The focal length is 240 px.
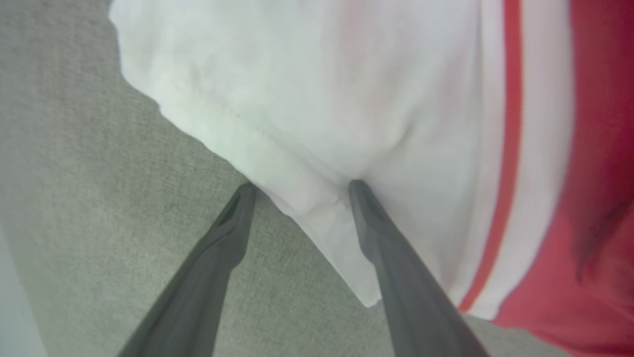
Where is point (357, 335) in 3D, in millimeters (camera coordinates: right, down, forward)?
(19, 72, 106)

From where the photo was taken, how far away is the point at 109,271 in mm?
106

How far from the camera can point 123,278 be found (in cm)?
10.6

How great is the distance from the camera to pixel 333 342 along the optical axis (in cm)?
10.7

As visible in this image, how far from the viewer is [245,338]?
11.2cm

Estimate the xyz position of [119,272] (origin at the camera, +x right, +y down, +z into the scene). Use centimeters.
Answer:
(-8.8, 4.5, 10.5)

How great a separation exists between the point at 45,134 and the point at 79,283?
0.074 metres

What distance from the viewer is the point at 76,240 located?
0.337ft

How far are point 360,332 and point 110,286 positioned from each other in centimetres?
11.8

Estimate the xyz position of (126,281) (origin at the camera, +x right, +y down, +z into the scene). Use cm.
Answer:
(-8.6, 5.0, 10.7)

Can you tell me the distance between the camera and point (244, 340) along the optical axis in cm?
11.2

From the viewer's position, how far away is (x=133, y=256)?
0.335ft

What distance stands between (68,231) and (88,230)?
0.011 meters

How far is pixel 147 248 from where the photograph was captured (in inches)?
3.98

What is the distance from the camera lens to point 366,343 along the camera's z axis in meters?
0.106
